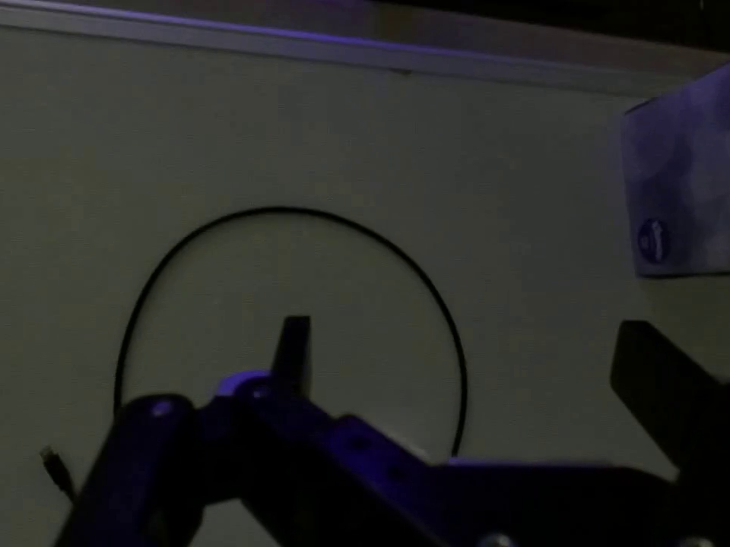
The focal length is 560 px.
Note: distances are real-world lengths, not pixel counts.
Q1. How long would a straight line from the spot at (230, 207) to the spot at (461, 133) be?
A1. Close to 15.9cm.

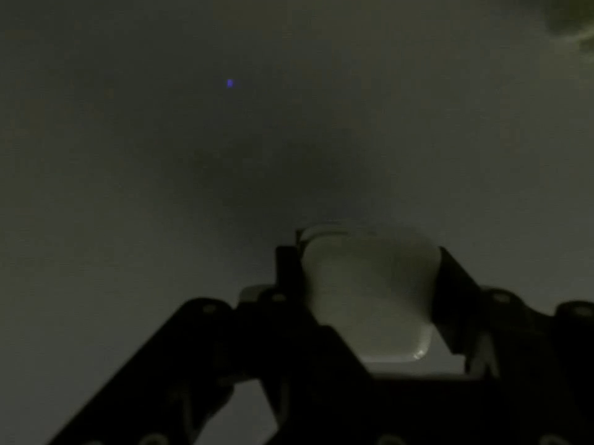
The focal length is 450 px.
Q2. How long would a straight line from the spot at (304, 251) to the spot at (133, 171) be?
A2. Close to 7.9cm.

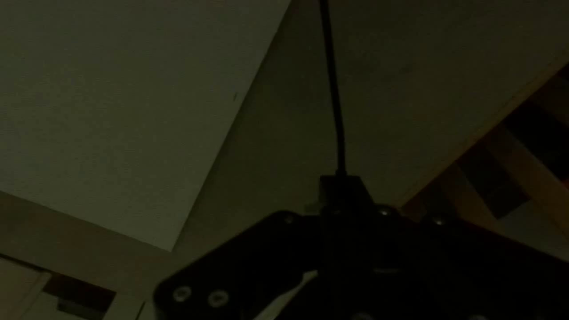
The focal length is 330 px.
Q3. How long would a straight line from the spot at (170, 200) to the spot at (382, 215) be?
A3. Close to 24.4cm.

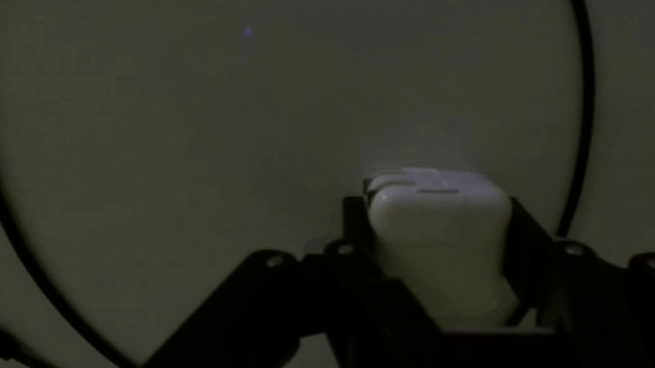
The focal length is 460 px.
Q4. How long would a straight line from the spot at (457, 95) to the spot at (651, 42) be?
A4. Close to 7.6cm.

